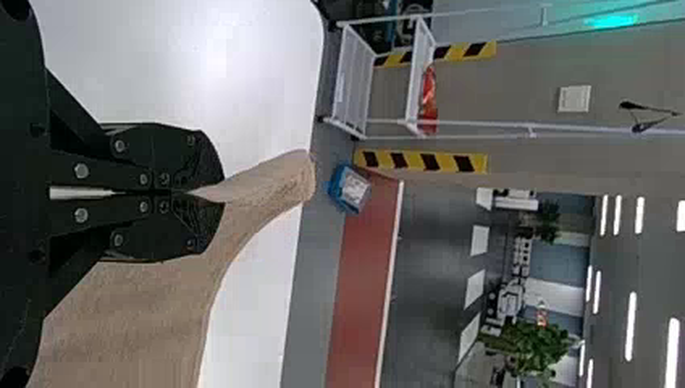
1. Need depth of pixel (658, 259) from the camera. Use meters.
5.52
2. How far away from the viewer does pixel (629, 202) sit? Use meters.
7.59
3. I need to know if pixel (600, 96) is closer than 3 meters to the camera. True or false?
True
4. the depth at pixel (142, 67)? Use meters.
0.28
